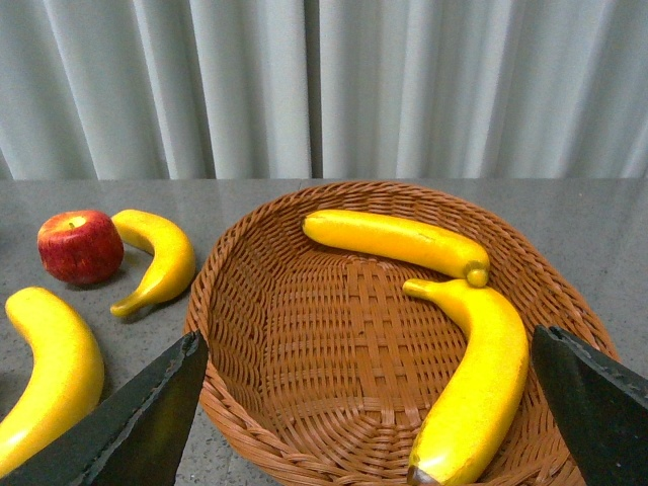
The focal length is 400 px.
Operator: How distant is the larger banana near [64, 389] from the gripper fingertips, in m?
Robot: Approximately 0.216 m
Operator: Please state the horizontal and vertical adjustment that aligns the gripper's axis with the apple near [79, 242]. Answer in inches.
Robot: 9.0 in left / 4.2 in down
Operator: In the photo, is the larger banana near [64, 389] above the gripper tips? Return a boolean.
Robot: False
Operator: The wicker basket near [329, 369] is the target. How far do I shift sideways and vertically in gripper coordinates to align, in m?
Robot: 0.005 m left / 0.146 m down
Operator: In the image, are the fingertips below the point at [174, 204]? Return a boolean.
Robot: True
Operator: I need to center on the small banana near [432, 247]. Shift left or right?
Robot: Right
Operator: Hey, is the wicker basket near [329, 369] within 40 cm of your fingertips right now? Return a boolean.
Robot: True
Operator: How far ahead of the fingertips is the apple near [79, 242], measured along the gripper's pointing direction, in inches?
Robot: Approximately 9.4 in
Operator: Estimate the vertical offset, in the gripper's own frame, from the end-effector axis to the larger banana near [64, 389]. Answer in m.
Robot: 0.119 m down
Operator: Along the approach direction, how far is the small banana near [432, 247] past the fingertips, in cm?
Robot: Approximately 23.0 cm
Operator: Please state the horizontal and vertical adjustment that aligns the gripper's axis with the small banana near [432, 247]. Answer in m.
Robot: 0.086 m right / 0.107 m down
